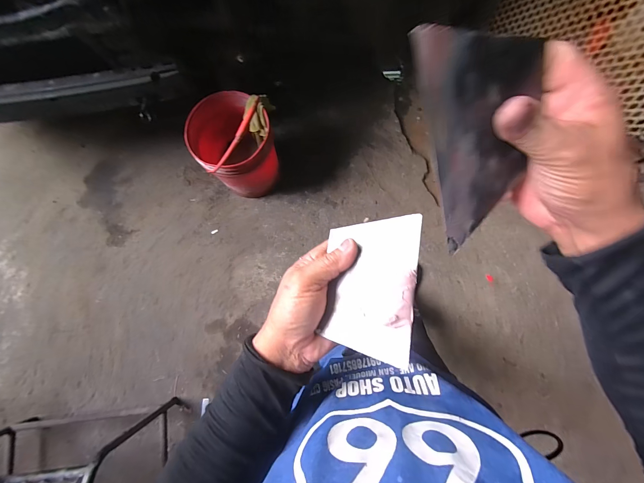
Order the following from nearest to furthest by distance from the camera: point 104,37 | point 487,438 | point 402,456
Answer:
1. point 402,456
2. point 487,438
3. point 104,37

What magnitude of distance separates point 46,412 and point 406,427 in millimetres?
1725

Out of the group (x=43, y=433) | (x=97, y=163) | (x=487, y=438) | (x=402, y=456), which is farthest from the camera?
(x=97, y=163)

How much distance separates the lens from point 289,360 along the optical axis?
0.255 metres

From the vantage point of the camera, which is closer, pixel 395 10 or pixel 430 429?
pixel 430 429

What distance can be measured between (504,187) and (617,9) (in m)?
1.472

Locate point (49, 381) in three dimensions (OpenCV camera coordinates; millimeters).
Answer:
(-1221, 629, 1256)

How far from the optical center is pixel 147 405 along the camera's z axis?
1218mm

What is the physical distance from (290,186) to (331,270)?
1.197m

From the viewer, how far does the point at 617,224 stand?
190 millimetres

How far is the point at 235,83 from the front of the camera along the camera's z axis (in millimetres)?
1446

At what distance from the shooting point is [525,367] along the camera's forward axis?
119.3cm

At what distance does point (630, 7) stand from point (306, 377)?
161.8cm

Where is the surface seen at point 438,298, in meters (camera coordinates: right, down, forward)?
(0.514, 0.251, 1.265)

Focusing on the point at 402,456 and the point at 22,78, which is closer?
the point at 402,456

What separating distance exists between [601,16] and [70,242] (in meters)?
2.437

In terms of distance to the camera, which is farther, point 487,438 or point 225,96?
point 225,96

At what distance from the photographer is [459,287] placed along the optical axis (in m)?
1.261

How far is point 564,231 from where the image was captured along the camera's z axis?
212mm

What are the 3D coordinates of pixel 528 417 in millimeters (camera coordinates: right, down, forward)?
(836, 713, 1154)

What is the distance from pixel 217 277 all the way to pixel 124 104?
0.782 metres

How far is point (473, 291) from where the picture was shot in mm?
1257

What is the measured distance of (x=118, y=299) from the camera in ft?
4.239
